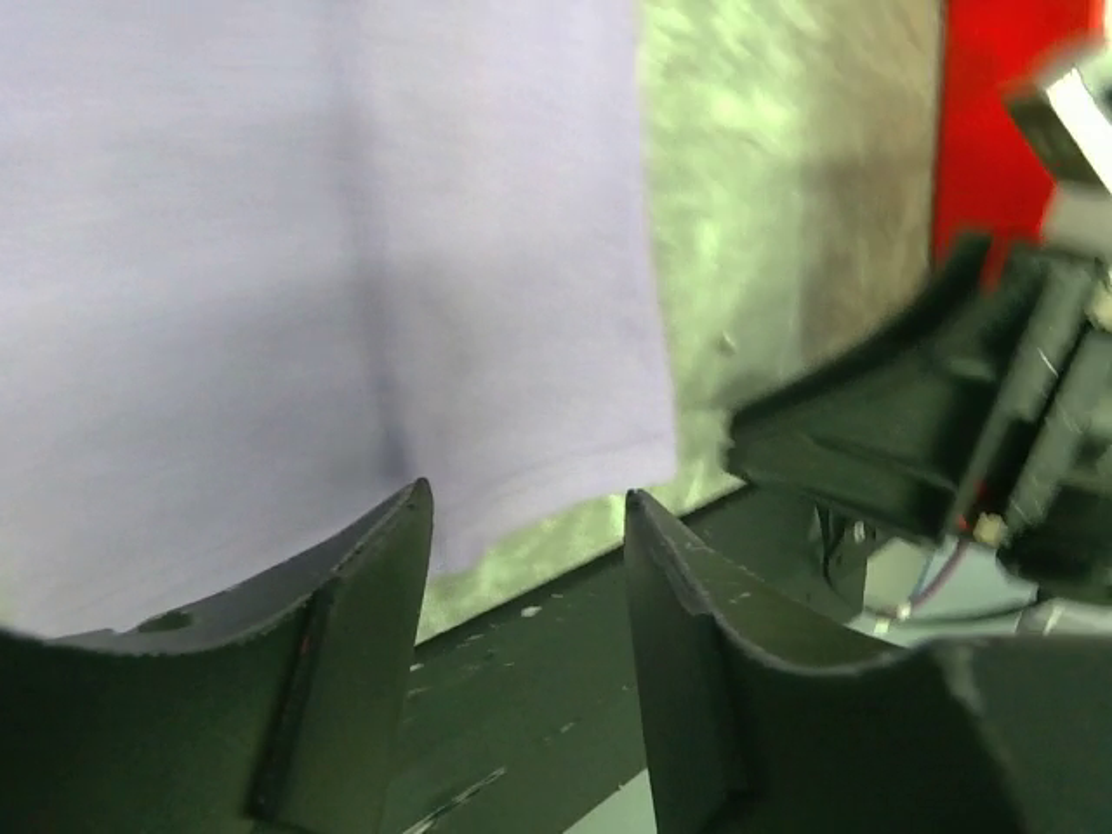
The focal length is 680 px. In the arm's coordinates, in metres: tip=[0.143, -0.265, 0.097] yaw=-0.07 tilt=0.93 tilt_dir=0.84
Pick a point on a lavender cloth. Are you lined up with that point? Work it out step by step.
Lavender cloth: at (325, 244)
Going straight down, the gripper lands at: (362, 433)
Gap right in the picture ≈ -0.010 m
Gap up in the picture ≈ 0.057 m
Picture right, in the arm's axes = (cos(yaw), sin(yaw)) = (cos(-0.07), sin(-0.07)) = (0.998, -0.070)
Picture up, in the arm's axes = (-sin(yaw), cos(yaw)) = (0.070, 0.998)
Move = gap right × picture right + gap up × picture up = -0.010 × (0.998, -0.070) + 0.057 × (0.070, 0.998) = (-0.006, 0.058) m
Goal = tip + move = (0.143, -0.265) + (-0.006, 0.058) = (0.137, -0.207) m
Length of the move = √((-0.006)² + 0.058²) = 0.058 m
Lined up (within 0.02 m)? 0.058 ≥ 0.02, so no
